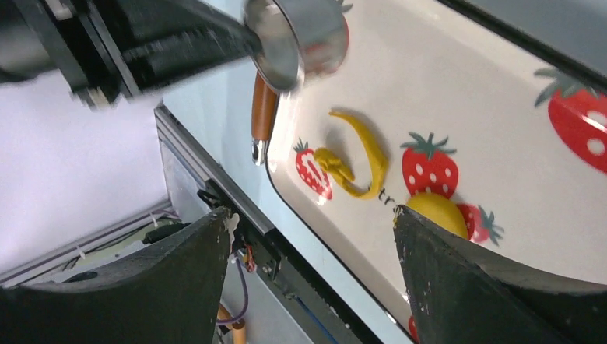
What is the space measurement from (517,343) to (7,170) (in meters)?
0.732

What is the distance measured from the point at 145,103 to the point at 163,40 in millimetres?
522

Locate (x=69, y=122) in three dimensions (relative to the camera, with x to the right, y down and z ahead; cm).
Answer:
(-40.1, -8.5, 58.2)

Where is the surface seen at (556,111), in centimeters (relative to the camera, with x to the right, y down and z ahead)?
(13.3, -3.2, 17.0)

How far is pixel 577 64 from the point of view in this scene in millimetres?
154

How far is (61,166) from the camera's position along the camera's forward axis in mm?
627

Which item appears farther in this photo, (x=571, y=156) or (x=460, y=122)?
(x=460, y=122)

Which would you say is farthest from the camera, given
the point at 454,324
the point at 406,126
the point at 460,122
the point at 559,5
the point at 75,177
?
the point at 75,177

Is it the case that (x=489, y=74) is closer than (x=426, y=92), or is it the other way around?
(x=489, y=74)

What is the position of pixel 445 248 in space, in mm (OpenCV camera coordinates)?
(40, 21, 92)

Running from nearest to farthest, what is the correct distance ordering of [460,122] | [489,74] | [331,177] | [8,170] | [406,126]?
[489,74]
[460,122]
[406,126]
[331,177]
[8,170]

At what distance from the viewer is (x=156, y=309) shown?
0.258 feet

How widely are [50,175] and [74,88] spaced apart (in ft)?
1.861

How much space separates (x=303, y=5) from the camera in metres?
0.175

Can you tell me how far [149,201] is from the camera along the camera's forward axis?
0.844 m

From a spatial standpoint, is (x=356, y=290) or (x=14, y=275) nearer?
(x=356, y=290)

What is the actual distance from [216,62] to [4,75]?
10.9 cm

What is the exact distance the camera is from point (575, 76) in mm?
155

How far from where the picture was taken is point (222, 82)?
433 millimetres

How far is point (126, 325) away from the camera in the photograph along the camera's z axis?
0.218 feet

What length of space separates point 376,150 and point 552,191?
0.396 ft

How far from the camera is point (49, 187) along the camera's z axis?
635 mm

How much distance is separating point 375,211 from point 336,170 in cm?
5.1
